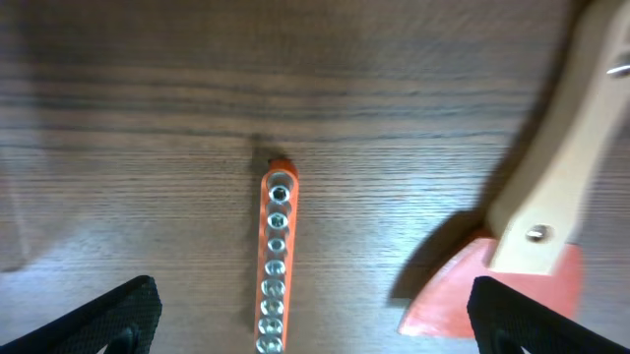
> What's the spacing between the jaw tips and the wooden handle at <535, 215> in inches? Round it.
4in.
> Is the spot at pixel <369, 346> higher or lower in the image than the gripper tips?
Lower.
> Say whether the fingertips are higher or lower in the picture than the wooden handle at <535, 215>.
Lower.
